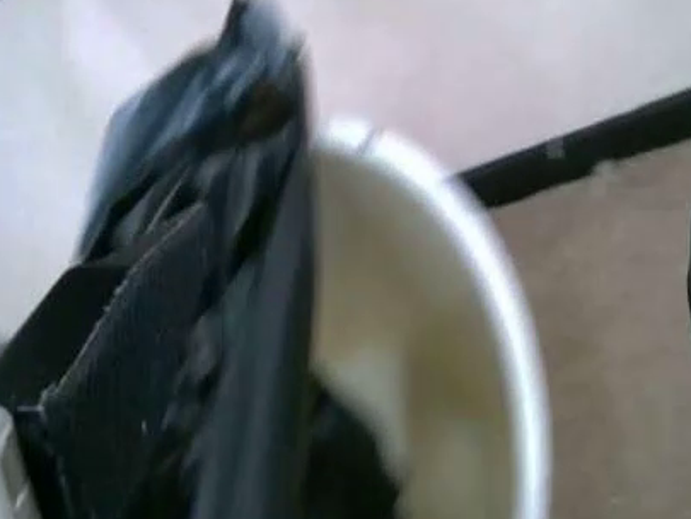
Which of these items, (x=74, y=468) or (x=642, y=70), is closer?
(x=74, y=468)

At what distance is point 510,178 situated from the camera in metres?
0.609

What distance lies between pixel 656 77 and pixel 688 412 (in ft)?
0.801

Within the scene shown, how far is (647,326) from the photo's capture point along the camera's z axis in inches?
19.95

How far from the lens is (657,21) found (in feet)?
1.569

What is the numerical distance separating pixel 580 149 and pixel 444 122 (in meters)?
0.153

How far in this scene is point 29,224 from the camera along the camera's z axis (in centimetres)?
68.8

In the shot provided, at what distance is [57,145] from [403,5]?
385 millimetres

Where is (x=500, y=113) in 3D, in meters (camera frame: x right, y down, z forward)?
(0.162, -0.114, 0.557)

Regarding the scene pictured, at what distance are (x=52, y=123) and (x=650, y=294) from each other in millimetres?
614

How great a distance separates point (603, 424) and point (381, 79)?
0.320m

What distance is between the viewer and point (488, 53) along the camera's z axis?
0.511m

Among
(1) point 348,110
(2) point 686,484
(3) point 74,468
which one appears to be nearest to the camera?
(3) point 74,468

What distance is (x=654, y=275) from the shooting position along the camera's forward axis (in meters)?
0.521

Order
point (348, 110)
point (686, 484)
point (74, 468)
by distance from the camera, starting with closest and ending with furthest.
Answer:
point (74, 468), point (686, 484), point (348, 110)

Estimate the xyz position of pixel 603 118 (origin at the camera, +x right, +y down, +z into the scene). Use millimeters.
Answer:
(272, -111, 556)

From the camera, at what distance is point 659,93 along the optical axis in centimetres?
53.1

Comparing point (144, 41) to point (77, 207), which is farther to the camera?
point (77, 207)

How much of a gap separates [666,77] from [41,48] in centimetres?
60.2

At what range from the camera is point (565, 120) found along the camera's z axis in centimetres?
56.0

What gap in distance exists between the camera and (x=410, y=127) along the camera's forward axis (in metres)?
0.576

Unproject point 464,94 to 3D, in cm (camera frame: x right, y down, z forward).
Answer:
(12.1, -12.5, 54.3)
